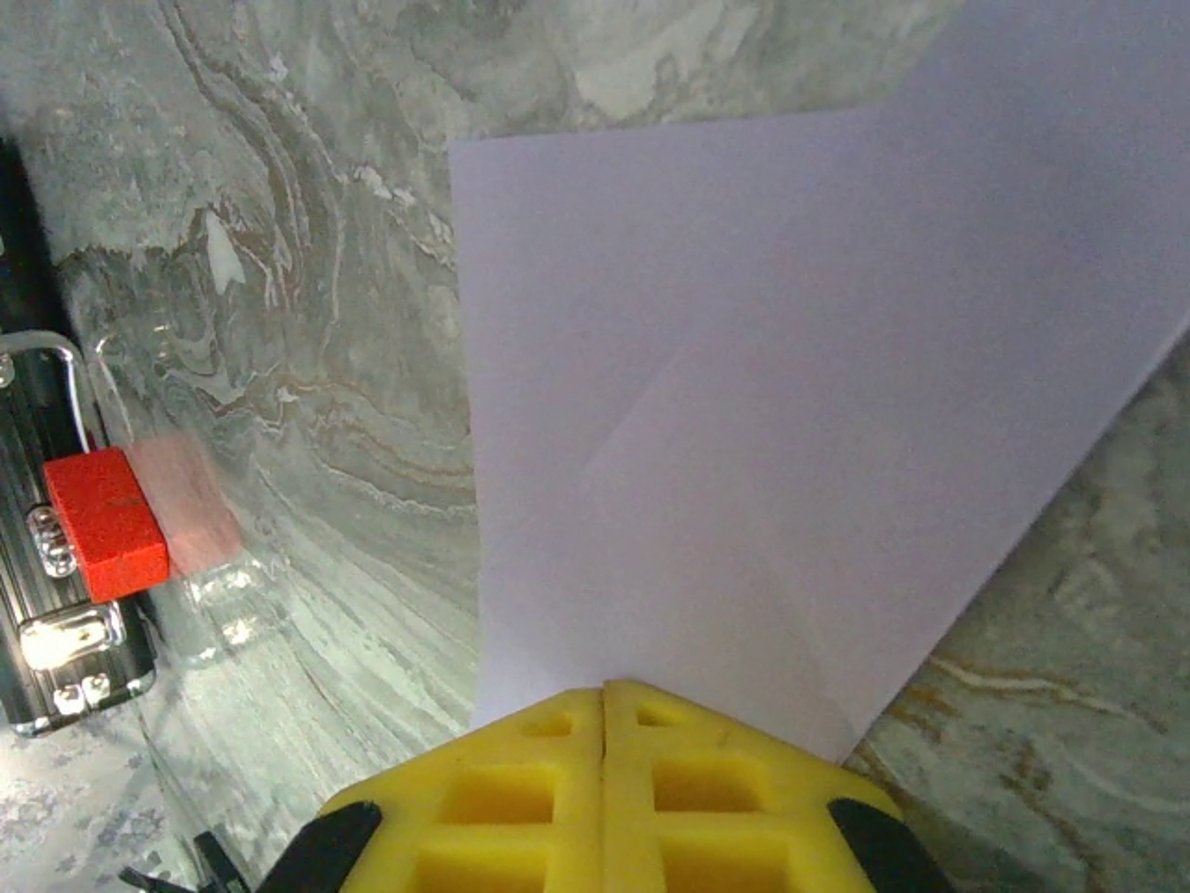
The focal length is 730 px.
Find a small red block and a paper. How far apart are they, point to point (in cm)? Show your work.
Small red block: pixel (108, 521), depth: about 30.4 cm
Paper: pixel (794, 361), depth: about 6.3 cm
Gap in the image plane: about 22.7 cm
Depth gap = 30.4 - 6.3 = 24.1 cm
Distance = sqrt(gap in the image plane^2 + depth gap^2) = sqrt(22.7^2 + 24.1^2) = 33.1 cm
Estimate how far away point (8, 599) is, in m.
0.341
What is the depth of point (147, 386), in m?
0.254
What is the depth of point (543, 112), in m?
0.077
